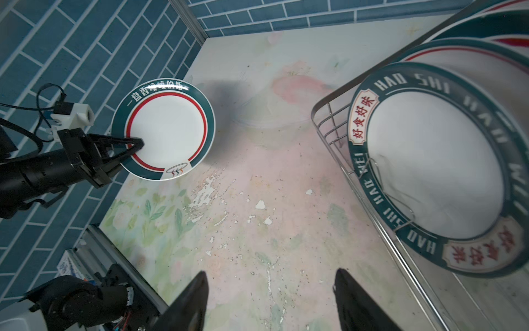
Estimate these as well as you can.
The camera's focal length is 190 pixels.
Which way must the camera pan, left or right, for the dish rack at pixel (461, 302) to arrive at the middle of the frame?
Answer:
right
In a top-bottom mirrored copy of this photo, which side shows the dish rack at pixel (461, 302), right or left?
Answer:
right
